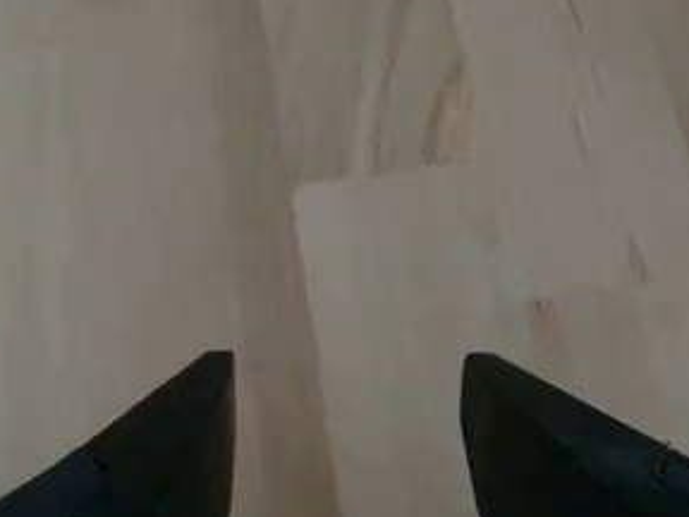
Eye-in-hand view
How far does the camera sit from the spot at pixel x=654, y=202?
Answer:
18.2 cm
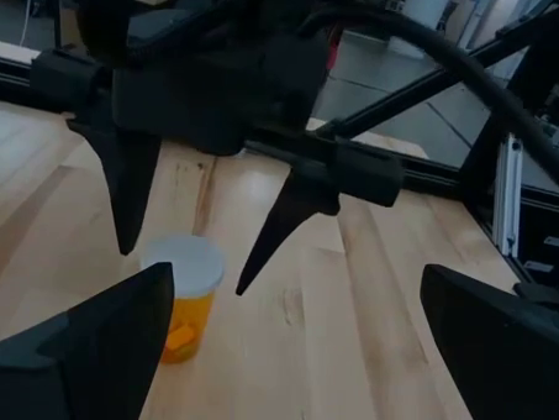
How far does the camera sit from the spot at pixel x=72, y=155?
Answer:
39.1 cm
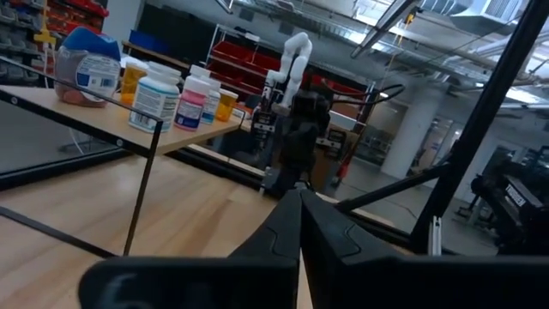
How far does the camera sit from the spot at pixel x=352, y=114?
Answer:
273.4 cm
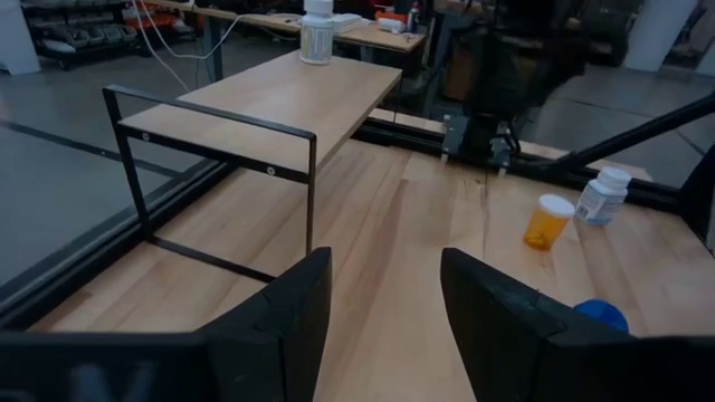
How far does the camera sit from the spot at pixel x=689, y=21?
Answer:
444.6 cm
